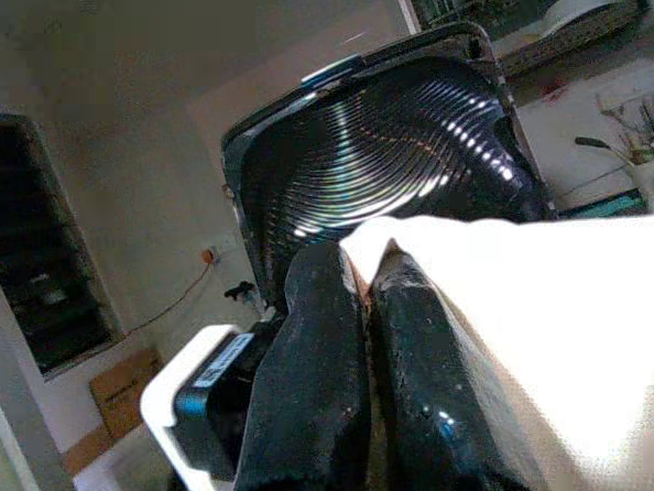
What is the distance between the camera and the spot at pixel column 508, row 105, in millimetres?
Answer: 661 mm.
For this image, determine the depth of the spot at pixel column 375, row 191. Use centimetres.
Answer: 71.6 cm.
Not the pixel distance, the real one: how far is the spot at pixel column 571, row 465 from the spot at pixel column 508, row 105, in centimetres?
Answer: 67.6 cm.
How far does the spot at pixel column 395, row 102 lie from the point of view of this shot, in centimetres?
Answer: 70.1 cm.
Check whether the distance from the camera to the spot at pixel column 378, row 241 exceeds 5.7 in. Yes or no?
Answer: No.
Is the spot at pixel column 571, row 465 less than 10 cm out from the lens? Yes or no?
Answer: Yes.
